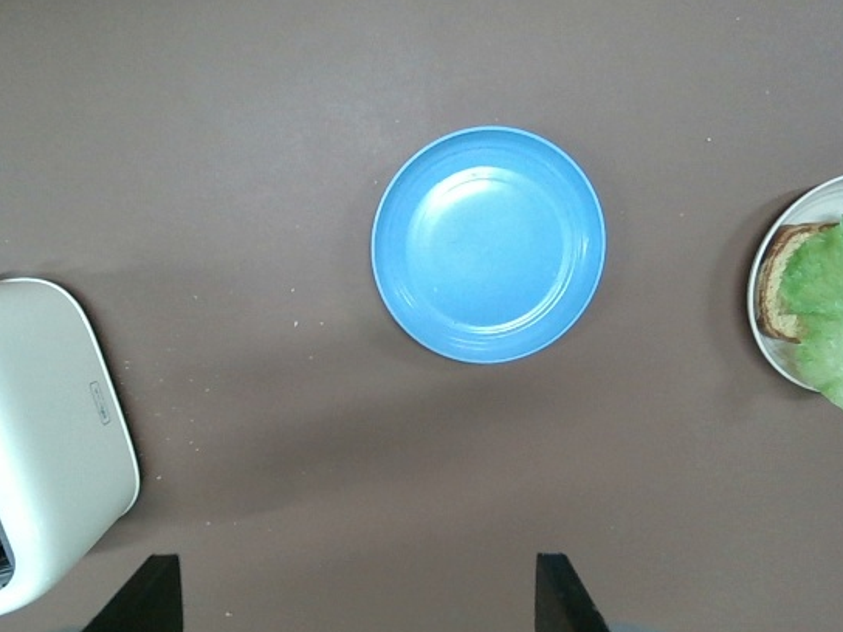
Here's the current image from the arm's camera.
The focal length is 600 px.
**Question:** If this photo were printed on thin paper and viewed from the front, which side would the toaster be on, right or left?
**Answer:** left

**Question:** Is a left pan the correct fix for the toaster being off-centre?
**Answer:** yes

